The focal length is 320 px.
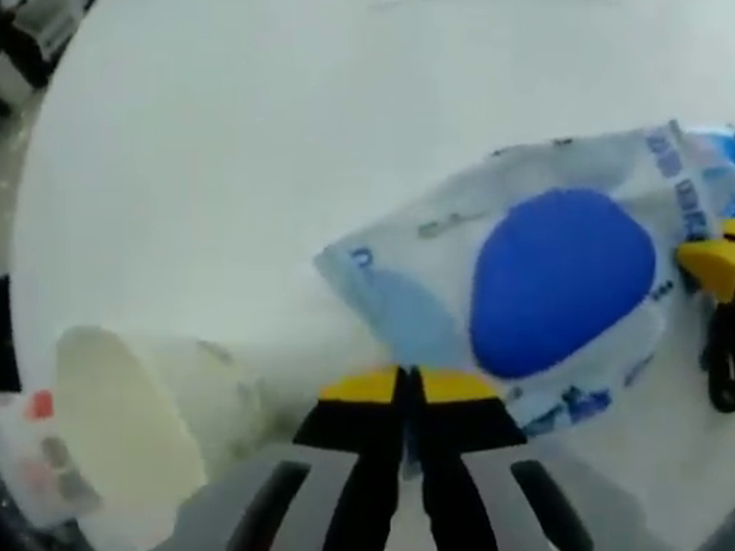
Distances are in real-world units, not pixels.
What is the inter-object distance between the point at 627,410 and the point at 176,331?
0.842 feet

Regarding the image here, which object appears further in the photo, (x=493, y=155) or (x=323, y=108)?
(x=323, y=108)

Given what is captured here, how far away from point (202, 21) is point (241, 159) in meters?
0.18

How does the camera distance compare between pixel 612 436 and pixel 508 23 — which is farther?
pixel 508 23

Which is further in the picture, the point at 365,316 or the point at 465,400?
the point at 365,316

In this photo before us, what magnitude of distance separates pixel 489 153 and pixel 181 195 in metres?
0.18

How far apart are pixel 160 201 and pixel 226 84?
89 millimetres

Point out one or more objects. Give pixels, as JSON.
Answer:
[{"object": "pale cup", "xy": [137, 431]}]

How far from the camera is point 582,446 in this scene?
4.96 inches

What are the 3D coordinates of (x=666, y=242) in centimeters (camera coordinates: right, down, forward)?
(16.7, -1.2, 12.0)

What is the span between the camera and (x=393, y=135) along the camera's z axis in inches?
6.11

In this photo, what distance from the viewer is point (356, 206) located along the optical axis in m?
0.15

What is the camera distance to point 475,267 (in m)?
0.13

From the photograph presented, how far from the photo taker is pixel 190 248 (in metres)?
0.16

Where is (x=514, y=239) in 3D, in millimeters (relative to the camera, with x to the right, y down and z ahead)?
(64, -15, 128)

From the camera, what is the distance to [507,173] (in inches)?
5.28

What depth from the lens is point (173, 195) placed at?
0.542 feet

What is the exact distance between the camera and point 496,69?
155 millimetres
